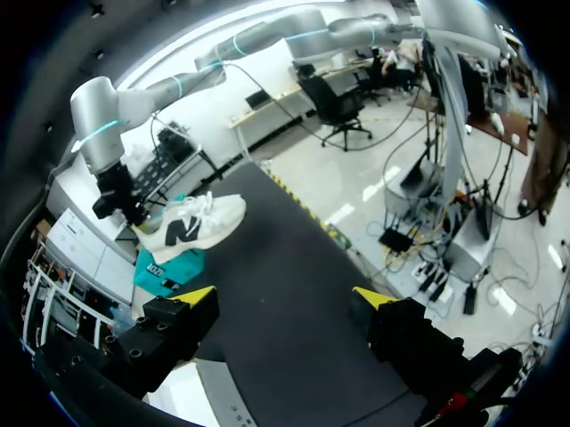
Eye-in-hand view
Q: Tell me the distance from the viewpoint to point 378,281.
[A] 228 centimetres [B] 351 centimetres [C] 148 centimetres [D] 96 centimetres
A: [D] 96 centimetres
Q: Is point 174,242 or point 260,108 the nearer one?
[A] point 174,242 [B] point 260,108
A: [A] point 174,242
Q: So how far away from us is point 264,138 in this picture?
[A] 332 centimetres [B] 617 centimetres
A: [A] 332 centimetres
Q: What's the z-distance of point 291,342 from the camera?
[A] 54 centimetres [B] 34 centimetres
A: [B] 34 centimetres
Q: Tell me the distance between the camera and point 198,147.
[A] 75 centimetres [B] 263 centimetres [C] 141 centimetres
A: [B] 263 centimetres
Q: Camera-to-point 397,159 range?
[A] 253 centimetres [B] 406 centimetres [C] 158 centimetres
A: [C] 158 centimetres
